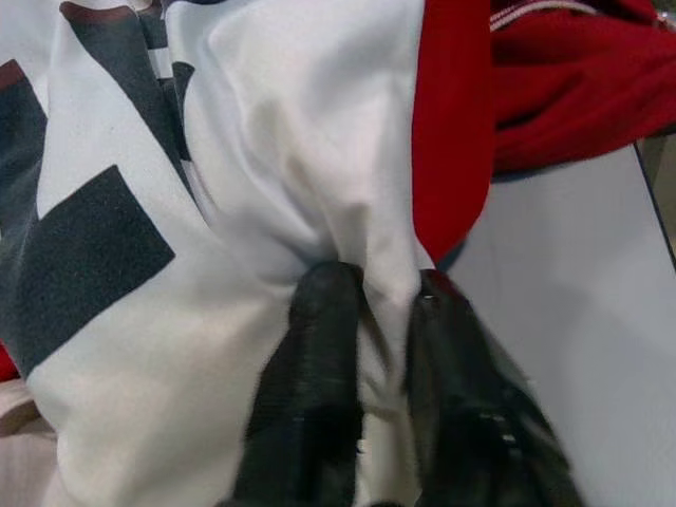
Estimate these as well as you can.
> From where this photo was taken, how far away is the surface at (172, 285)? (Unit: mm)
Maybe 89 mm.
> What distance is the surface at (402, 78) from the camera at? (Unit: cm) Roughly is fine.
Approximately 9 cm.
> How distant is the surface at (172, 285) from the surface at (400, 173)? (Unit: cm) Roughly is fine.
I'd say 5 cm.
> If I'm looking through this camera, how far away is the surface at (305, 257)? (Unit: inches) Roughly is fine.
It's about 4 in away.
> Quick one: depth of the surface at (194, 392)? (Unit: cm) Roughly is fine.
About 8 cm.
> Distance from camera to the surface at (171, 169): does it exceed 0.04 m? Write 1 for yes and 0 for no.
1
